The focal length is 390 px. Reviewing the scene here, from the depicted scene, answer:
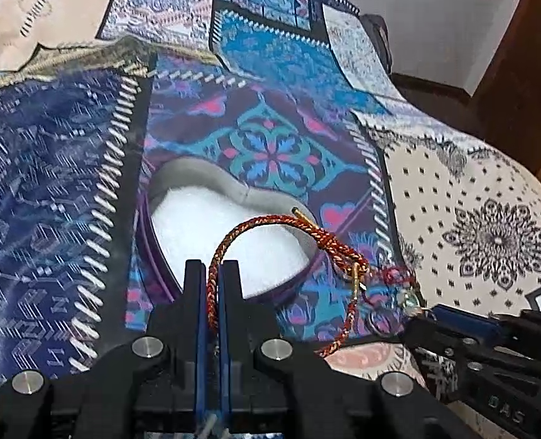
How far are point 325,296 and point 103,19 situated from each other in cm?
50.1

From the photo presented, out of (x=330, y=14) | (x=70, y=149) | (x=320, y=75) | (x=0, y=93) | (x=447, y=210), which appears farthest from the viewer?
(x=330, y=14)

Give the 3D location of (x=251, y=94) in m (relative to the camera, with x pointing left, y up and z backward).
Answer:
(0.015, 0.107, -0.321)

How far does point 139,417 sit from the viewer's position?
0.068m

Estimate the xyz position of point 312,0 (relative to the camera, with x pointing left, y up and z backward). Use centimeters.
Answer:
(-10.0, 44.3, -69.9)

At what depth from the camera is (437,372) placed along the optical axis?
0.695 ft

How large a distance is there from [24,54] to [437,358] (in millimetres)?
525

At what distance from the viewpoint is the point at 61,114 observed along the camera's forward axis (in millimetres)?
238

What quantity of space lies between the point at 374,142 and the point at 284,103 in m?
0.091

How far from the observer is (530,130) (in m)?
1.652

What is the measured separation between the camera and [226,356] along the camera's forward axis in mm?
83

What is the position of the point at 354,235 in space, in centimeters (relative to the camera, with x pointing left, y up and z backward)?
(-6.2, -1.2, -27.9)

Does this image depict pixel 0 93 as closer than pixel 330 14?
Yes

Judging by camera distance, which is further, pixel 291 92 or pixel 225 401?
pixel 291 92

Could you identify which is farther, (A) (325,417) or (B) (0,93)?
(B) (0,93)

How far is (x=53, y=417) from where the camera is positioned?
0.201ft

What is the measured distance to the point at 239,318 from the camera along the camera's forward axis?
9.6 centimetres

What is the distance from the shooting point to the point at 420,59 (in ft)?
6.088

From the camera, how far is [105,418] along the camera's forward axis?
0.060 meters

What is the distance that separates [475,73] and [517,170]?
2.021 meters

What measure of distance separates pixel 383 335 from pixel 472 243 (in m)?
0.143

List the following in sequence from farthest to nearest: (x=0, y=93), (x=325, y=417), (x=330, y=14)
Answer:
1. (x=330, y=14)
2. (x=0, y=93)
3. (x=325, y=417)

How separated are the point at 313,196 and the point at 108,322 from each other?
166 millimetres
